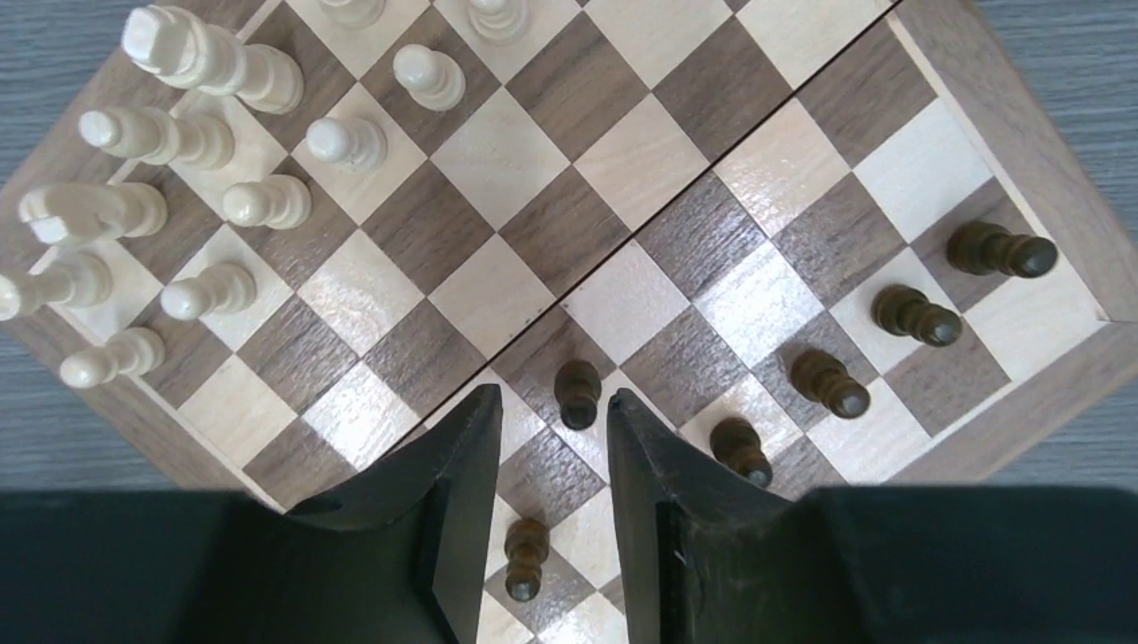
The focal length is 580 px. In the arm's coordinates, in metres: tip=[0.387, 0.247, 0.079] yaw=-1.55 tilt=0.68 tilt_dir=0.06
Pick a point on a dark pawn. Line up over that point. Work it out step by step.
Dark pawn: pixel (985, 248)
Spot straight below the gripper: (555, 363)
Gap right in the picture ≈ 0.123 m
Gap up in the picture ≈ 0.037 m
Picture right, in the arm's axes = (cos(yaw), sin(yaw)) = (cos(-1.55), sin(-1.55)) = (0.021, -1.000)
Picture up, in the arm's axes = (-sin(yaw), cos(yaw)) = (1.000, 0.021)
Move = gap right × picture right + gap up × picture up = 0.123 × (0.021, -1.000) + 0.037 × (1.000, 0.021) = (0.040, -0.122) m
Goal = tip + move = (0.387, 0.247) + (0.040, -0.122) = (0.427, 0.125) m
Length of the move = √(0.040² + (-0.122)²) = 0.128 m
Lined up before the move (within 0.02 m)? 0.128 ≥ 0.02, so no
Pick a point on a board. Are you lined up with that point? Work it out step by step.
Board: pixel (681, 180)
Spot straight below the gripper: (555, 363)
Gap right in the picture ≈ 0.038 m
Gap up in the picture ≈ 0.057 m
Picture right, in the arm's axes = (cos(yaw), sin(yaw)) = (cos(-1.55), sin(-1.55)) = (0.021, -1.000)
Picture up, in the arm's axes = (-sin(yaw), cos(yaw)) = (1.000, 0.021)
Move = gap right × picture right + gap up × picture up = 0.038 × (0.021, -1.000) + 0.057 × (1.000, 0.021) = (0.058, -0.037) m
Goal = tip + move = (0.387, 0.247) + (0.058, -0.037) = (0.445, 0.210) m
Length of the move = √(0.058² + (-0.037)²) = 0.069 m
Lined up (within 0.02 m)? 0.069 ≥ 0.02, so no
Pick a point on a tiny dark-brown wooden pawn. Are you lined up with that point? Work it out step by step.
Tiny dark-brown wooden pawn: pixel (906, 314)
Spot straight below the gripper: (555, 363)
Gap right in the picture ≈ 0.102 m
Gap up in the picture ≈ 0.019 m
Picture right, in the arm's axes = (cos(yaw), sin(yaw)) = (cos(-1.55), sin(-1.55)) = (0.021, -1.000)
Picture up, in the arm's axes = (-sin(yaw), cos(yaw)) = (1.000, 0.021)
Move = gap right × picture right + gap up × picture up = 0.102 × (0.021, -1.000) + 0.019 × (1.000, 0.021) = (0.021, -0.102) m
Goal = tip + move = (0.387, 0.247) + (0.021, -0.102) = (0.408, 0.145) m
Length of the move = √(0.021² + (-0.102)²) = 0.104 m
Lined up (within 0.02 m)? 0.104 ≥ 0.02, so no
